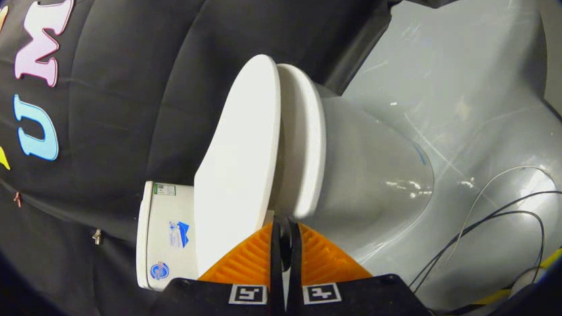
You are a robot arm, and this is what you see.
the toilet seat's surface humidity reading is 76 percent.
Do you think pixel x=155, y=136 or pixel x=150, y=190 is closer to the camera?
pixel x=150, y=190
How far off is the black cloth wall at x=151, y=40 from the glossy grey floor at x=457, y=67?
96.7 centimetres
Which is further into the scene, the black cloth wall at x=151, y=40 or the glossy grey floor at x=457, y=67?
the black cloth wall
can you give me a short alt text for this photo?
a sideways view of a white toilet in front of black fabric, with an orange-fingered gripper reaching in from the bottom edge.
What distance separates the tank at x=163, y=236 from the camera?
45.9 centimetres
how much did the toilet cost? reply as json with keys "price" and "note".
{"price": null, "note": "can't tell the price from the photo"}
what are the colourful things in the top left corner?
cut-out letters
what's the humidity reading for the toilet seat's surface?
the toilet seat's surface humidity reading is 76 percent.
